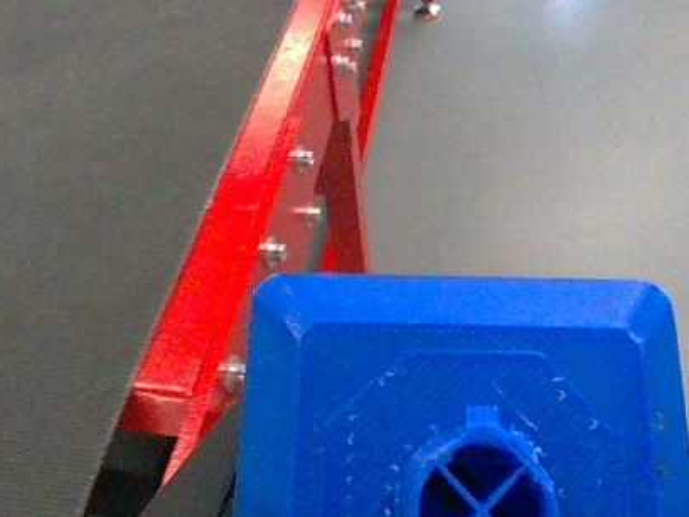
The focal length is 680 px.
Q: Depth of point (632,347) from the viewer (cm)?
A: About 6.5 cm.
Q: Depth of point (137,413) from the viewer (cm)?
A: About 31.7 cm.
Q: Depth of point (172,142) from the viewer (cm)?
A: About 44.9 cm.
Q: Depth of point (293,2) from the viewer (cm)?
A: About 57.0 cm.
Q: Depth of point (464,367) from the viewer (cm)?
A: About 6.6 cm.
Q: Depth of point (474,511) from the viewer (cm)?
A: About 6.3 cm.
